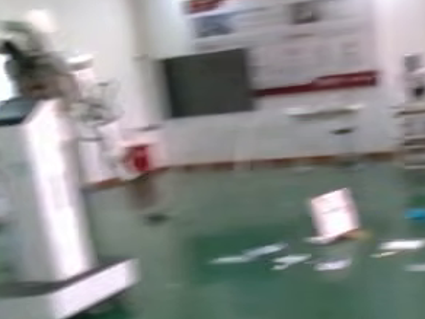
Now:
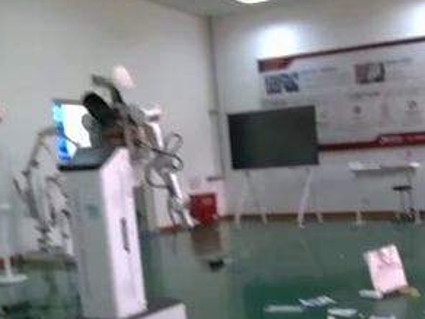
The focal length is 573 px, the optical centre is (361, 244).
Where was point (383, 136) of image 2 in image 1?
[320, 78]
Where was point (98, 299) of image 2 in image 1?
[34, 261]
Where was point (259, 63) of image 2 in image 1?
[186, 4]
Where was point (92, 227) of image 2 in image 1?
[21, 186]
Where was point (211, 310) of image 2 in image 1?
[157, 266]
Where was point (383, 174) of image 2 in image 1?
[322, 117]
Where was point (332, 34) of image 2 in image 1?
out of view
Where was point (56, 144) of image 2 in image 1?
out of view
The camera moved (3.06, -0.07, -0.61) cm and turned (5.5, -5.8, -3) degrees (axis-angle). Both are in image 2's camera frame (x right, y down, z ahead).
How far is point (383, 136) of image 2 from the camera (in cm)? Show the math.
Same point in image 1: (320, 78)
Lens distortion: small
Without the rotation = (320, 78) rotated by (-5.5, 5.8, 3) degrees = (385, 136)
Parallax in x = 385 - 383 = 2 px, too small to triangulate
Estimated depth ~ 730.4 cm
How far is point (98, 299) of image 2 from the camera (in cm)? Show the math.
Same point in image 1: (34, 261)
Lens distortion: small
Without the rotation = (34, 261) rotated by (-5.5, 5.8, 3) degrees = (103, 299)
Parallax in x = 103 - 98 = 5 px, too small to triangulate
Estimated depth ~ 300.4 cm
